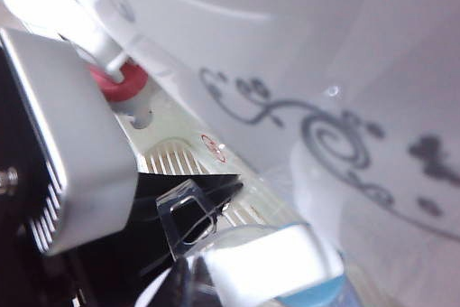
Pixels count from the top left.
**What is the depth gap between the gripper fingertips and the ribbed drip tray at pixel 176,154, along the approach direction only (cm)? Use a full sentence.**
Measured along the approach axis, the fingertips are short of the ribbed drip tray at pixel 176,154 by 21.2 centimetres.

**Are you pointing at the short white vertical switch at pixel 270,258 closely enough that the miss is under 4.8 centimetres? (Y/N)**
Y.

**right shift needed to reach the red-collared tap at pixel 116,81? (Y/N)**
N.

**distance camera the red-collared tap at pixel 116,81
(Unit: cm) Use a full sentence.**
In this image, the depth of the red-collared tap at pixel 116,81 is roughly 16.9 centimetres.

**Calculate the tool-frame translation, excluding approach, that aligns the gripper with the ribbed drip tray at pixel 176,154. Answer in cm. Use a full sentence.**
The gripper should go 3.7 centimetres to the left and 14.3 centimetres down.

